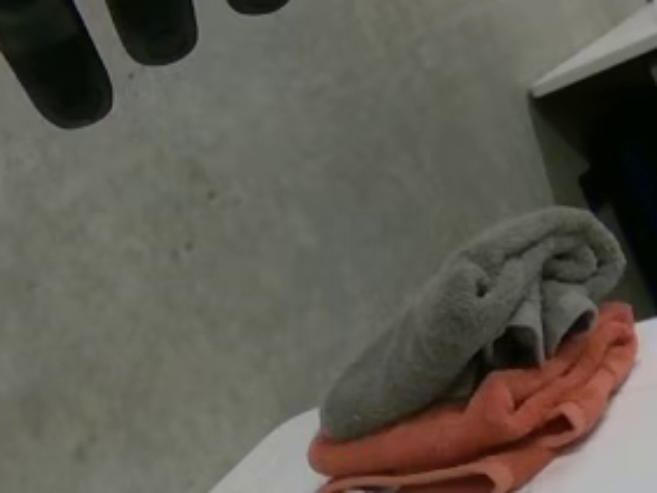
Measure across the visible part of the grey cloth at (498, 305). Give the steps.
Real size ≈ 25.5 cm
Endpoints: (321, 424), (609, 232)
Size in the image = √((609 - 321)² + (424 - 232)²) = 346 px
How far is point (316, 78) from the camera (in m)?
1.189
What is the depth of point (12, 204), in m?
0.775
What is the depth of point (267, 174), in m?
1.065
